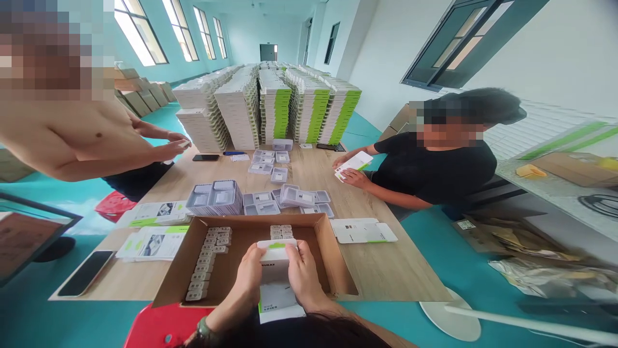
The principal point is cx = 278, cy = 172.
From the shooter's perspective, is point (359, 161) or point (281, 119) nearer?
point (359, 161)

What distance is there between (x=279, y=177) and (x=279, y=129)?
0.47 metres

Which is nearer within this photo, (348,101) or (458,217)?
(348,101)

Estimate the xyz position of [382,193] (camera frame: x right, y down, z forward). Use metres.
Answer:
(0.498, 0.136, 0.715)

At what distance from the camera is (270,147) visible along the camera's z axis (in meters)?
1.07

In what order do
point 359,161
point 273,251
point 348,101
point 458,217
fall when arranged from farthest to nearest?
point 458,217
point 348,101
point 359,161
point 273,251

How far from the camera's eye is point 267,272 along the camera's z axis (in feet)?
0.99

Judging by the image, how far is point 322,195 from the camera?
749mm

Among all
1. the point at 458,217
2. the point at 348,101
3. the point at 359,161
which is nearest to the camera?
the point at 359,161

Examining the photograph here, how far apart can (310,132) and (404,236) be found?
918 mm

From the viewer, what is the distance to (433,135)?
0.63 m

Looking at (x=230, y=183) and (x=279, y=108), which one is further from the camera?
(x=279, y=108)

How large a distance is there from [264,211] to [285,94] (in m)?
0.83

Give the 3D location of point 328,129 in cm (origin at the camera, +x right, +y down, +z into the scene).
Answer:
(36.2, -40.2, 107.2)

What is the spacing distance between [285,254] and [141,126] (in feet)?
3.45

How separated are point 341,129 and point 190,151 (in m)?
1.10

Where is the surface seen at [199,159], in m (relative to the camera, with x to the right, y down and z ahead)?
(-0.562, -0.118, 1.065)

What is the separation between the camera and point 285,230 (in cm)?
57.6

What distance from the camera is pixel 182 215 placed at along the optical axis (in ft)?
2.07

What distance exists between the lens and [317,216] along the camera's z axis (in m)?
0.56

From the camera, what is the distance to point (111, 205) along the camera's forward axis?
1049 millimetres

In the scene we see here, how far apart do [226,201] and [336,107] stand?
37.65 inches

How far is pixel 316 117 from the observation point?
98.6 centimetres
